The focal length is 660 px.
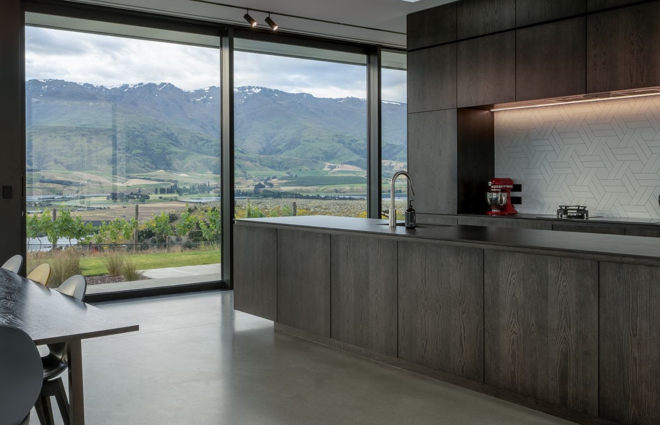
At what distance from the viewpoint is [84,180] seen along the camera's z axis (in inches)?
257

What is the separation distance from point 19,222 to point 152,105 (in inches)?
77.3

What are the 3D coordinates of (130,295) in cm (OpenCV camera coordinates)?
(-215, 89, 679)

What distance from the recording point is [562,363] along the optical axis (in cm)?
366

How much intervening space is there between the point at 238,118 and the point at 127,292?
7.89ft

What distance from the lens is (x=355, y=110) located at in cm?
887

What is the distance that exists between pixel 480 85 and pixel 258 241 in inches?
113

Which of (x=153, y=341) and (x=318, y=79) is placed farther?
(x=318, y=79)

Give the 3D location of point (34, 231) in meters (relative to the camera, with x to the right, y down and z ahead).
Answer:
(-2.94, 0.19, 6.15)

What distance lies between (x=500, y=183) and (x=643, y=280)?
3865 millimetres

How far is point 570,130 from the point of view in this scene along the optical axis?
269 inches

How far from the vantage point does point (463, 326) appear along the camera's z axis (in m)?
4.12

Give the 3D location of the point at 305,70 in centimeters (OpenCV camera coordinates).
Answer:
(-35, -182, 841)

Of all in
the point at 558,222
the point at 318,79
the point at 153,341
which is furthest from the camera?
the point at 318,79

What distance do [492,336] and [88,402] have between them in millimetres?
2342

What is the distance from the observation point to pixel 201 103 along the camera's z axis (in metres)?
7.39

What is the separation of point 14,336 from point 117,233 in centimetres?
504

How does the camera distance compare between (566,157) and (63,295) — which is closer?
(63,295)

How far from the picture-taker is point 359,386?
166 inches

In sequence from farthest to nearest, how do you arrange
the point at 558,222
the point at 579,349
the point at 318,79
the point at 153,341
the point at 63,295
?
the point at 318,79, the point at 558,222, the point at 153,341, the point at 579,349, the point at 63,295

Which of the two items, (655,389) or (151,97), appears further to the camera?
(151,97)

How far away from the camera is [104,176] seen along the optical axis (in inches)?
263

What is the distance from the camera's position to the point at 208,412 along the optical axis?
3590 mm
